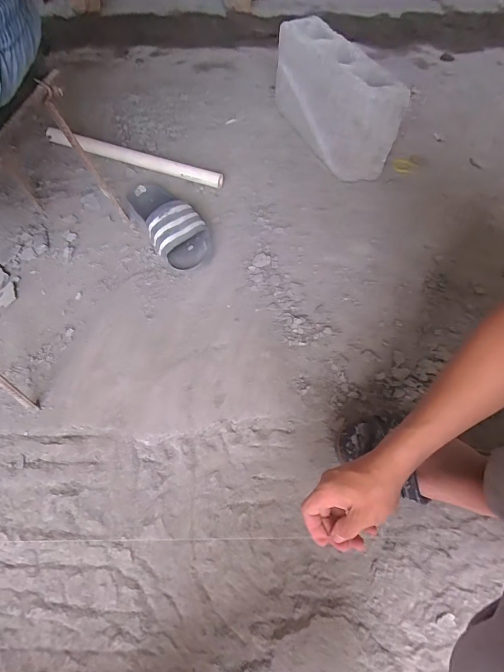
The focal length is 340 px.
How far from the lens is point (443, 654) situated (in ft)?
1.332

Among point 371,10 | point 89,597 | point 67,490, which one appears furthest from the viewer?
point 371,10

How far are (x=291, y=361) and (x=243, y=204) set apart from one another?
401 mm

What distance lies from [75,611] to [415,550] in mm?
436

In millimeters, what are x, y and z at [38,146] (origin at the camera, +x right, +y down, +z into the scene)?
(-522, -463, 840)

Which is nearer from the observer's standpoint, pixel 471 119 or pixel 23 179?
pixel 23 179

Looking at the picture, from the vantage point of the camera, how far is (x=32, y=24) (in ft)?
1.287

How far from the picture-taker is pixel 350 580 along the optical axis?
1.443 ft

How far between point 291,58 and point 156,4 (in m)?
0.834

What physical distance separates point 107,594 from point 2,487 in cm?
20.7

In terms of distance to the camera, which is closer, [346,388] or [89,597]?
[89,597]

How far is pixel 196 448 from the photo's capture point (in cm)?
51.5

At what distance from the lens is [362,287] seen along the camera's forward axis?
0.677 metres

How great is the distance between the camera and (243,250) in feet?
2.337

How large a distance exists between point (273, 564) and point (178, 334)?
1.230 ft

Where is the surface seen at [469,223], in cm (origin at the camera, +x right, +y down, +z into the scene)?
(49.9, -25.9, 78.9)

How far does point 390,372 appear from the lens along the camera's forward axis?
578 millimetres

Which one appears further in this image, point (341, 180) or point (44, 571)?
point (341, 180)

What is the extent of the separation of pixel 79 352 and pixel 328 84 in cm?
75.5

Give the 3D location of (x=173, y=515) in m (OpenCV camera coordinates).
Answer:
(-0.107, 0.246, 0.469)

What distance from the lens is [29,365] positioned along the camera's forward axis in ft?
1.843

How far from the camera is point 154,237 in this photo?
0.659 metres

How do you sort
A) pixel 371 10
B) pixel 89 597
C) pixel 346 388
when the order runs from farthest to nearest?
pixel 371 10 → pixel 346 388 → pixel 89 597
